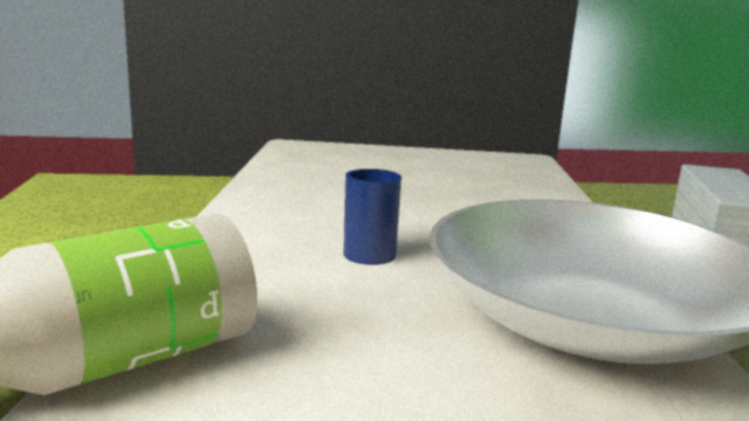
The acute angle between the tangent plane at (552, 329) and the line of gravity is 35 deg.
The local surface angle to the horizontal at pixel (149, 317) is 83 deg.
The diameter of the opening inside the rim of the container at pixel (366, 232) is 0.025 m.
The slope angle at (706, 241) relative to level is 60 deg.
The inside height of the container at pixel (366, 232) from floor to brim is 0.037 m.
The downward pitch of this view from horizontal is 18 deg.
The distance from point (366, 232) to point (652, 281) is 0.147 m.
